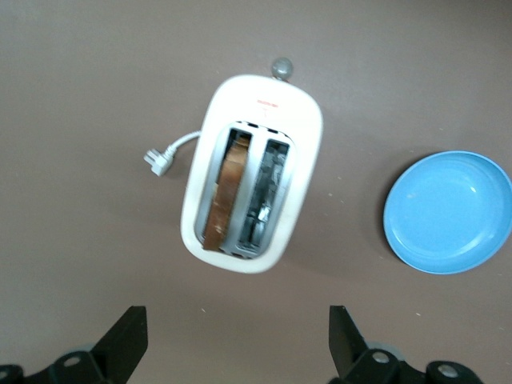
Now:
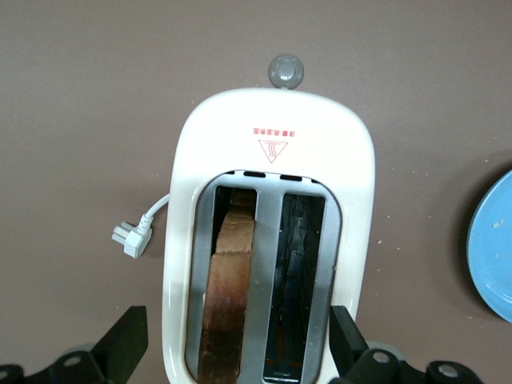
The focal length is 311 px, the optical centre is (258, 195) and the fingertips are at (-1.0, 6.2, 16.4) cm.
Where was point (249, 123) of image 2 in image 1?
[255, 95]
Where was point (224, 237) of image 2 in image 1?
[231, 154]
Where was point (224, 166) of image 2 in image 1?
[236, 117]
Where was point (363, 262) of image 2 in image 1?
[305, 189]
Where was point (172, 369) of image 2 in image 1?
[186, 230]
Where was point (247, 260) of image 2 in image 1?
[241, 168]
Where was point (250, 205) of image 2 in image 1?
[245, 145]
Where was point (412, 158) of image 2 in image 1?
[363, 140]
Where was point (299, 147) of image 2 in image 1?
[280, 113]
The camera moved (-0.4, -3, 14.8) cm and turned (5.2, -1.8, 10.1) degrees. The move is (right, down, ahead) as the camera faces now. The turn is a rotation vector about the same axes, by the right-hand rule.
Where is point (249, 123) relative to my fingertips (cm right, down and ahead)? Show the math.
Same point in image 1: (255, 95)
Lens distortion: small
With the camera's turn undone = (255, 95) rotated by (-5.2, 1.8, -10.1) degrees = (250, 126)
Parallax in y = 126 - 123 = 3 px, too small to triangulate
Estimated depth ~ 17.9 cm
Right of the camera = (x - centre x) * depth / focal length = (249 - 258) * 17.9 / 311 = -0.5 cm
Down from the camera = (y - centre y) * depth / focal length = (123 - 195) * 17.9 / 311 = -4.1 cm
From the fingertips = (right, down, depth) - fingertips = (-0.5, -4.1, 17.9) - (-1.0, 6.2, 16.4) = (0.5, -10.3, 1.5) cm
Between the fingers? no
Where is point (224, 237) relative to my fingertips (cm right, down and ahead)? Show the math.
Same point in image 1: (231, 154)
Lens distortion: small
With the camera's turn undone = (231, 154) rotated by (-5.2, 1.8, -10.1) degrees = (237, 187)
Parallax in y = 187 - 237 = -50 px
Pixels from centre = 187 - 195 = -8 px
Depth = (focal length * move down - pixels from centre * move ahead) / parallax = (311 * (-3) - (-8) * 14.8) / (-50) = (-933 - (-118.4)) / (-50) = -814.6 / (-50) = 16.3 cm
Right of the camera = (x - centre x) * depth / focal length = (224 - 258) * 16.3 / 311 = -1.8 cm
Down from the camera = (y - centre y) * depth / focal length = (237 - 195) * 16.3 / 311 = 2.2 cm
From the fingertips = (right, down, depth) - fingertips = (-1.8, 2.2, 16.3) - (-1.0, 6.2, 16.4) = (-0.8, -4.0, -0.1) cm
Between the fingers? no
